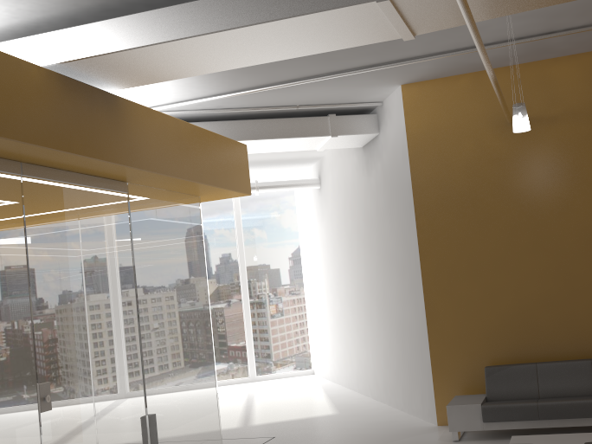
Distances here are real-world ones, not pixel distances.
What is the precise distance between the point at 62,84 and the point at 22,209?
1.15 m

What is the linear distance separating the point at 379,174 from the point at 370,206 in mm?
790

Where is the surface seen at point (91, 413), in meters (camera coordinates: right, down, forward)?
(-1.96, 1.84, 7.42)

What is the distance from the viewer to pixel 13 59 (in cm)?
626

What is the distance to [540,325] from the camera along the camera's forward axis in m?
9.42

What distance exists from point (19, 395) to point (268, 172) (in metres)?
10.3

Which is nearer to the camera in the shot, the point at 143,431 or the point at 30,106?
the point at 30,106

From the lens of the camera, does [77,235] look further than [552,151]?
No

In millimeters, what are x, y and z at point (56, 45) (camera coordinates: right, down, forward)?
(-2052, -1515, 6765)

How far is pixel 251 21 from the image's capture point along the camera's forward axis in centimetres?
616

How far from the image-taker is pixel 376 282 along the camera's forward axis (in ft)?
39.6

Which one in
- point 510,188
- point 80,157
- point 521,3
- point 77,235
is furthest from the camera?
point 510,188

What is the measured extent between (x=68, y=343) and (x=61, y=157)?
173cm

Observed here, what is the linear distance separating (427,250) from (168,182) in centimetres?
346

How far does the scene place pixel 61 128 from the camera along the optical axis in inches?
265

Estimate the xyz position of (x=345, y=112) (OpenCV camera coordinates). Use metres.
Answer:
(0.74, -1.63, 11.46)

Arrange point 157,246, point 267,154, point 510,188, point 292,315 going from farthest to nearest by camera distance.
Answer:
point 292,315, point 267,154, point 510,188, point 157,246

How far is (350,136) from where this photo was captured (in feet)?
37.1

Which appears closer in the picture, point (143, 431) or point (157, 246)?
point (143, 431)

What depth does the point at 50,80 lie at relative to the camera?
263 inches

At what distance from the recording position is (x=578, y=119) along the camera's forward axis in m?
9.40

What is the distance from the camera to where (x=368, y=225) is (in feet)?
40.2

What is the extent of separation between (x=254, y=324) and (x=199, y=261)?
7.86 meters
